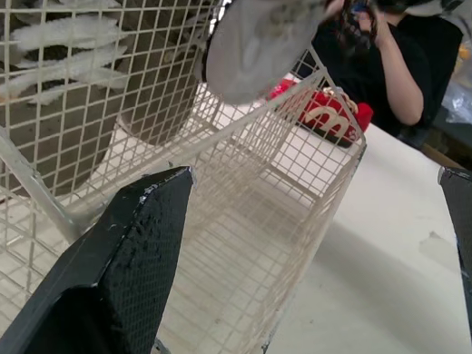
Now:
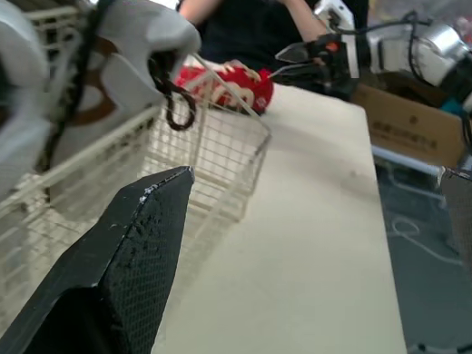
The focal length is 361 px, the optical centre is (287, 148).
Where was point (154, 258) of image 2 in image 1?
on the gripper
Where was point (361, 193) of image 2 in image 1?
[440, 263]
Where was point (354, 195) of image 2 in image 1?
[433, 259]
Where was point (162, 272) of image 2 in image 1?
on the gripper
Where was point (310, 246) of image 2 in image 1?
[388, 302]
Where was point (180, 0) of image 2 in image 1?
hidden
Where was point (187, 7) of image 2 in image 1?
hidden
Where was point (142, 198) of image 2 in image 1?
on the gripper
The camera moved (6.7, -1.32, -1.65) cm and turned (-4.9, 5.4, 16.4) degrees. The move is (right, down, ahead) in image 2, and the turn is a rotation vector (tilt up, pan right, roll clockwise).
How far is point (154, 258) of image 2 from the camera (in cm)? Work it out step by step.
In image 1: it moves with the camera, so can't triangulate
Depth ≈ 7.4 cm
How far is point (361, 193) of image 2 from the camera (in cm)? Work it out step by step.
In image 1: (440, 263)
Lens distortion: small
With the camera's turn undone = (440, 263) rotated by (4.9, -5.4, -16.4) degrees = (420, 186)
Disparity in x = 420 - 361 = 59 px
Pixels from centre = 420 - 287 = 133 px
Depth = (focal length · move right - pixels from centre · move ahead) / disparity = (361 · 6.7 - 133 · (-1.65)) / 59 = (2418.7 - (-219.45)) / 59 = 2638.15 / 59 = 44.7 cm
